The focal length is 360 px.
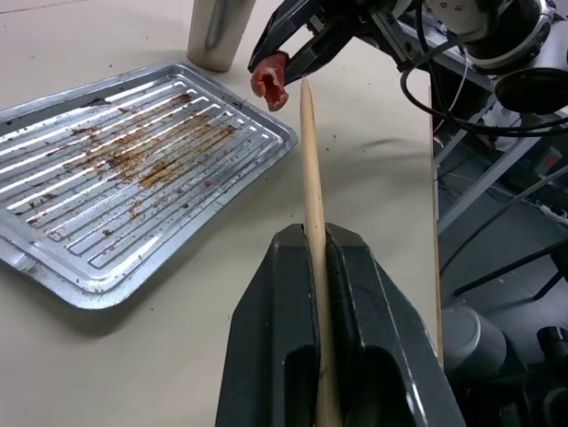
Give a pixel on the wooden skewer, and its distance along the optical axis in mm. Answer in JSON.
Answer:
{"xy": [312, 165], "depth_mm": 110}

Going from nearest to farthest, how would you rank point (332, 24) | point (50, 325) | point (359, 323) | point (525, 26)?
point (359, 323) < point (50, 325) < point (332, 24) < point (525, 26)

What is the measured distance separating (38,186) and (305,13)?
0.569 ft

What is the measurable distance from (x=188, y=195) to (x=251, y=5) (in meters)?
0.218

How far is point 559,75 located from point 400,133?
167 millimetres

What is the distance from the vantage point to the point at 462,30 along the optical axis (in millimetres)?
279

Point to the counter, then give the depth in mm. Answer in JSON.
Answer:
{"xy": [176, 331], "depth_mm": 174}

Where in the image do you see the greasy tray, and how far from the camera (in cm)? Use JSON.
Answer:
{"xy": [130, 165], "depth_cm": 23.4}

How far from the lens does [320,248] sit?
83 mm

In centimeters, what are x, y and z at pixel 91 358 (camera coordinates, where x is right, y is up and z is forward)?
(-8.3, -6.2, 15.3)

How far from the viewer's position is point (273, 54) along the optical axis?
0.621ft

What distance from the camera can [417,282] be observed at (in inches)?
10.78

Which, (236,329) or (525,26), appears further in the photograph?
(525,26)

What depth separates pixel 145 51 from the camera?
0.345 metres

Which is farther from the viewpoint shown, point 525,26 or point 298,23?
point 525,26

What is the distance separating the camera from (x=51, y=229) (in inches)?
7.24

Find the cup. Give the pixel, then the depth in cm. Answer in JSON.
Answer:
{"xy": [214, 28], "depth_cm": 34.2}

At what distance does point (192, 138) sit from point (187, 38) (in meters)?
0.184

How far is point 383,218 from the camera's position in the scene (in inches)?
12.34

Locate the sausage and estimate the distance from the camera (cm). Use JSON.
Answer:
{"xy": [270, 82], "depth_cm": 17.7}

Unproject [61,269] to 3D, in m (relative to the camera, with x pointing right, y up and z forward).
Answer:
(-0.105, -0.026, 0.168)

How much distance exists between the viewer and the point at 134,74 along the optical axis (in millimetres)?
291
